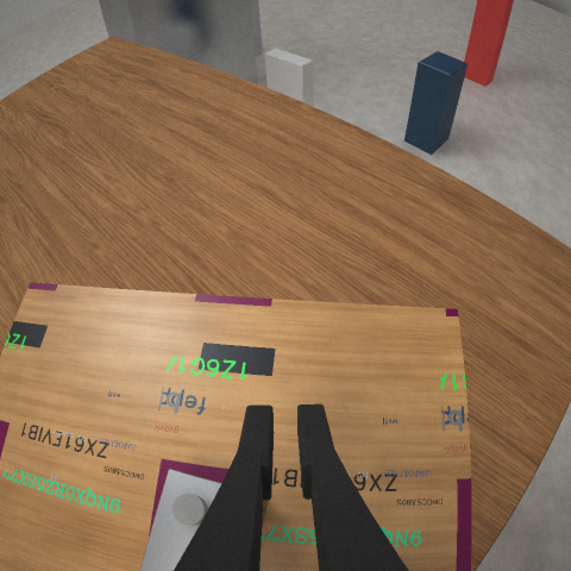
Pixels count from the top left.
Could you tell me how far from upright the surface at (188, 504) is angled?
approx. 90 deg
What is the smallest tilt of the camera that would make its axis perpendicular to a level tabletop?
approx. 33 deg
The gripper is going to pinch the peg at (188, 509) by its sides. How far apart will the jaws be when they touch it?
approx. 0.7 inches
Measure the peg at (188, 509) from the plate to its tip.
approx. 0.4 inches
